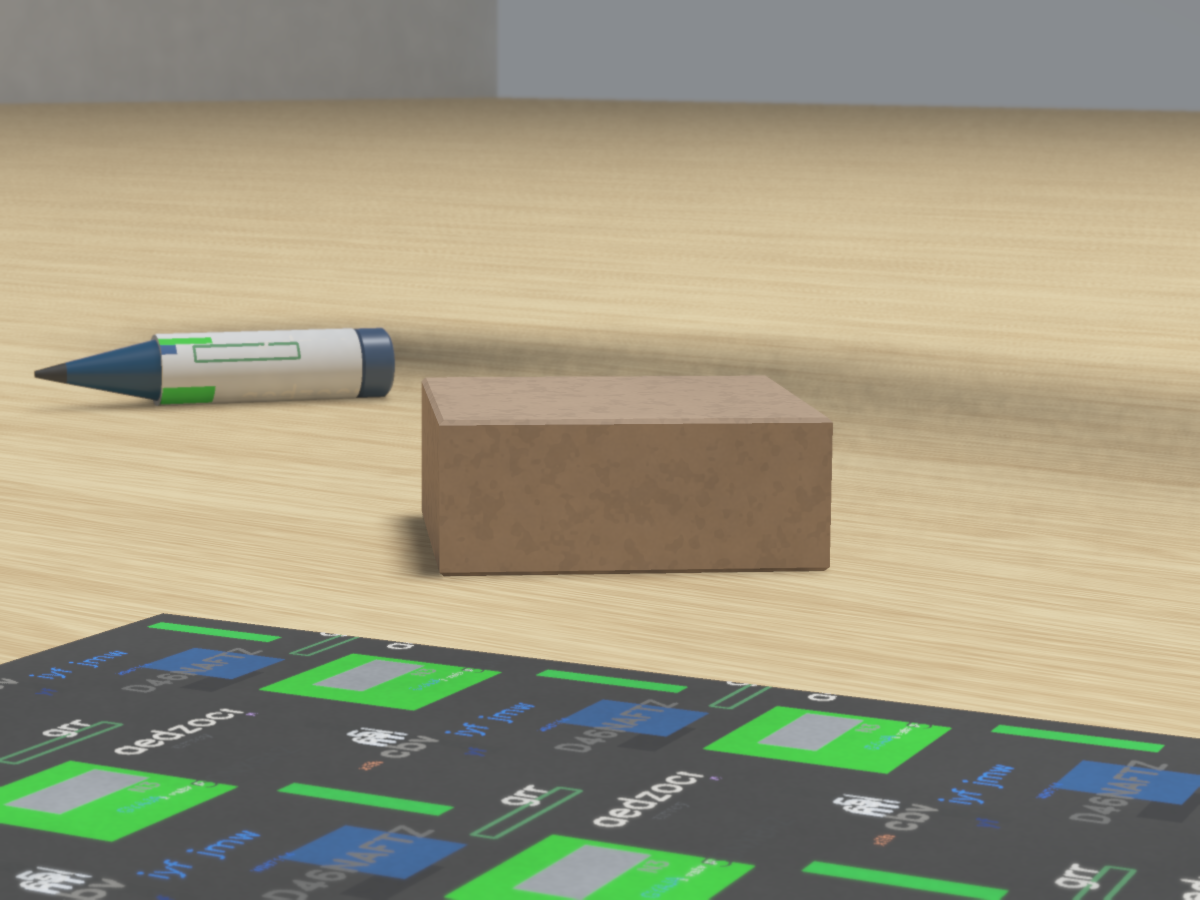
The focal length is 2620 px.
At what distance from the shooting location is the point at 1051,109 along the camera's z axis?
489.7cm

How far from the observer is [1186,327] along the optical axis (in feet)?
2.850

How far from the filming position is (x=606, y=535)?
44.2cm

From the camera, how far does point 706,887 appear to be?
0.800 ft

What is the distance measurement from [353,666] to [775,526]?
13.1 centimetres

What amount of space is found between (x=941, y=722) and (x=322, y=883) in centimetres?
9.0

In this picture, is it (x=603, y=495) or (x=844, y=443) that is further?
(x=844, y=443)

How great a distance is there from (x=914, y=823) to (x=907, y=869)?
15 mm

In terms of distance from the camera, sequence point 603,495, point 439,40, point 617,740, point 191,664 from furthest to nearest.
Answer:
point 439,40 → point 603,495 → point 191,664 → point 617,740

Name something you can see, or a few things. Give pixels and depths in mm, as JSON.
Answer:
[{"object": "box", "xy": [624, 475], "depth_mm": 441}]

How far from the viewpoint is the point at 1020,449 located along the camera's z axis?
23.29 inches

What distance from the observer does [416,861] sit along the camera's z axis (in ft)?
0.823

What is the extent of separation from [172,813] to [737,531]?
0.192m

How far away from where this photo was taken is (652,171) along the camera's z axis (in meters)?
2.037

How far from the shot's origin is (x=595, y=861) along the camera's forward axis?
0.251 metres

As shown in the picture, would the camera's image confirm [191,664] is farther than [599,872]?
Yes

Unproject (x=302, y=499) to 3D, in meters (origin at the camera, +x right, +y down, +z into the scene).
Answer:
(-0.059, 0.010, 0.516)

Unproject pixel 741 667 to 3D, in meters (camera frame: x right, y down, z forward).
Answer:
(0.020, 0.031, 0.377)
